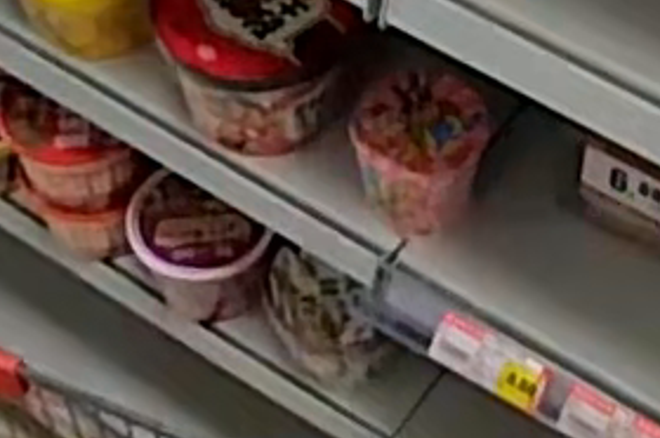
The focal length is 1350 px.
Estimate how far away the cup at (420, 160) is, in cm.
96.8
